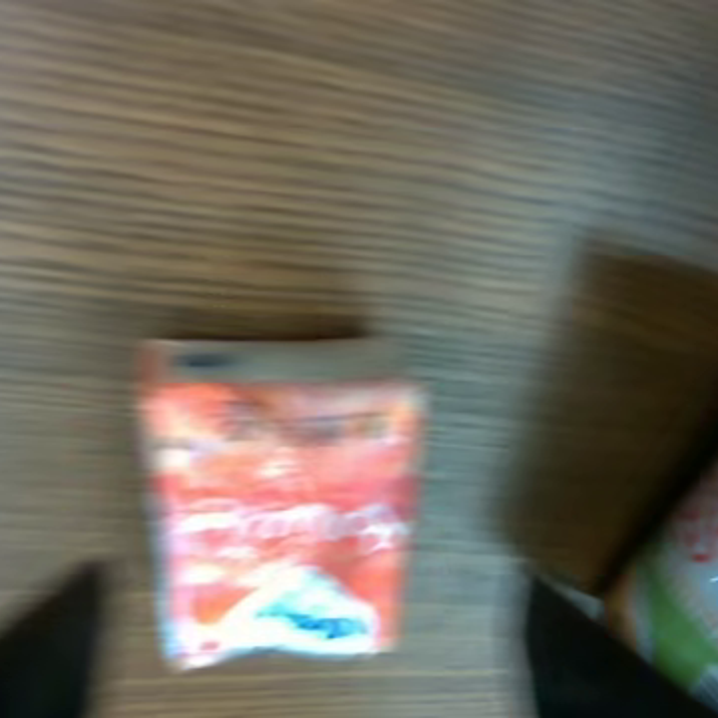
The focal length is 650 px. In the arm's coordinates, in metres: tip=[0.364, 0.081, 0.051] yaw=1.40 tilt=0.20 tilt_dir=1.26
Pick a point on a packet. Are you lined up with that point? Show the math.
Packet: at (284, 419)
Where the gripper would land: (271, 443)
Gap right in the image ≈ 0.002 m
Gap up in the image ≈ 0.004 m
Image right, in the arm's axes = (cos(yaw), sin(yaw)) = (cos(1.40), sin(1.40)) = (0.170, 0.985)
Image up, in the arm's axes = (-sin(yaw), cos(yaw)) = (-0.985, 0.170)
Move = gap right × image right + gap up × image up = 0.002 × (0.170, 0.985) + 0.004 × (-0.985, 0.170) = (-0.004, 0.003) m
New position = tip + move = (0.364, 0.081) + (-0.004, 0.003) = (0.360, 0.084) m
Length of the move = √((-0.004)² + 0.003²) = 0.005 m
Lined up (within 0.02 m)? 0.005 < 0.02, so yes
